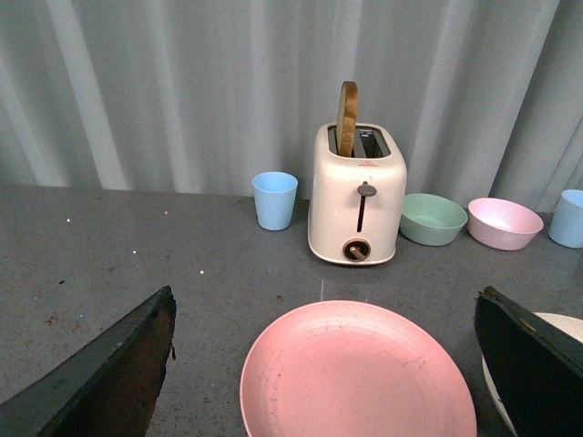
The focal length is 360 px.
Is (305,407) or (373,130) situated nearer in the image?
(305,407)

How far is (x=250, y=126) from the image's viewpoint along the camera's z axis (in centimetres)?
66.8

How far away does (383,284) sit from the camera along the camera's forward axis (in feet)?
1.751

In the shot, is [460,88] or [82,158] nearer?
[460,88]

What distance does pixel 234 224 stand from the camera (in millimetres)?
657

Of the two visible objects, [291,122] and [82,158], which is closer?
[291,122]

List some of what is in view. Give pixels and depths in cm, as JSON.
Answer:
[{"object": "pink plate", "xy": [358, 373], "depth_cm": 40.2}]

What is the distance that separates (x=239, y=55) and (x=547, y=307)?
608 millimetres

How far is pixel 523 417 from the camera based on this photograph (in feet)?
0.266

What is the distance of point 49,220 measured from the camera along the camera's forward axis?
64.8cm

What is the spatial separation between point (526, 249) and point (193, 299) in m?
0.554

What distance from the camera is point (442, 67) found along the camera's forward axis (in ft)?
1.944

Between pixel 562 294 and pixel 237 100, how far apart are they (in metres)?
0.607

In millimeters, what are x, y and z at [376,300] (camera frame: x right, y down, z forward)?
(119, 107, 505)

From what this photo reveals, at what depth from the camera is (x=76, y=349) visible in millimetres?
416

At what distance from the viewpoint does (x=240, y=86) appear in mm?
639

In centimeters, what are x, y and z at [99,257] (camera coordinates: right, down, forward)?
(-29.9, 5.2, 56.4)

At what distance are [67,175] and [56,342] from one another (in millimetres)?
458
